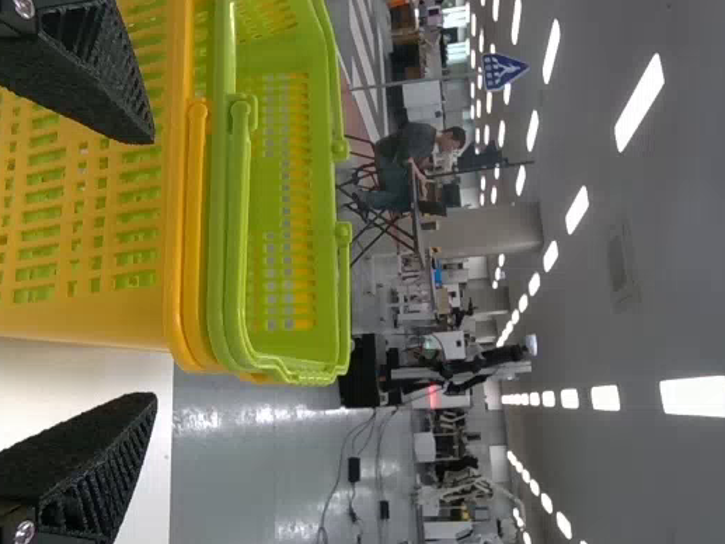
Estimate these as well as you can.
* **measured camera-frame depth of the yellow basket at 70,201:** 31.6 centimetres
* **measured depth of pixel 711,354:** 371.6 centimetres
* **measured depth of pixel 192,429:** 207.8 centimetres
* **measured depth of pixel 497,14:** 773.2 centimetres
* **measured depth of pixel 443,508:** 841.1 centimetres
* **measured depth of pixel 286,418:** 314.8 centimetres
